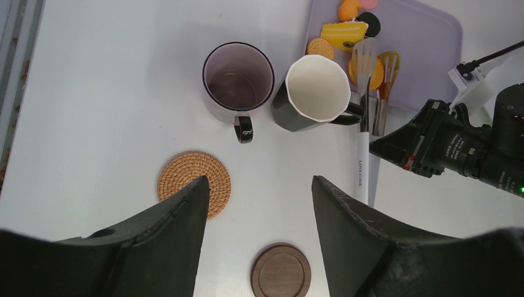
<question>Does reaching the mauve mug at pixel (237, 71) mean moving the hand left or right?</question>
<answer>left</answer>
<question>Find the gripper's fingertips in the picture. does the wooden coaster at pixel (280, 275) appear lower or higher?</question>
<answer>lower</answer>
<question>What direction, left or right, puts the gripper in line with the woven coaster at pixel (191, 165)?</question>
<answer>left</answer>
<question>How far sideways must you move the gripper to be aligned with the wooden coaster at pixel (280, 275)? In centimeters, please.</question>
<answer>2.7 to the right</answer>
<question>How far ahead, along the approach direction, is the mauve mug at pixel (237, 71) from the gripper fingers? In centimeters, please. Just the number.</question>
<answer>25.7</answer>
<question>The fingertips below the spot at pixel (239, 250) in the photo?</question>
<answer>no</answer>
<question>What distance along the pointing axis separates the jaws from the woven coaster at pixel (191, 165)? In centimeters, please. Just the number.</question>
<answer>14.1</answer>
